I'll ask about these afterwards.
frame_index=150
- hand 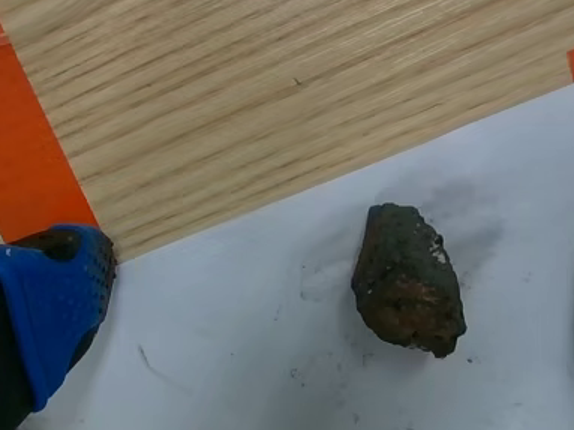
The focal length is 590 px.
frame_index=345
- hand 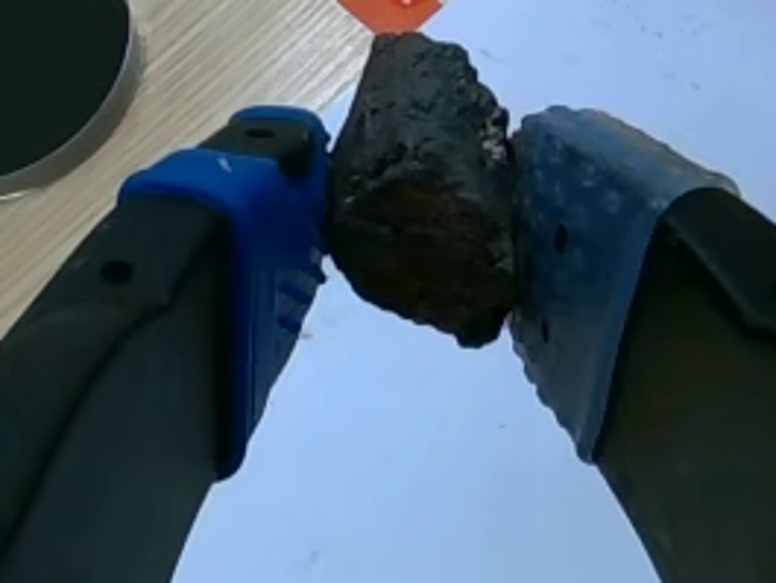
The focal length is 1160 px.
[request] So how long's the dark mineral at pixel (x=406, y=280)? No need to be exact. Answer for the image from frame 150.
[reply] I'd say 3 centimetres.
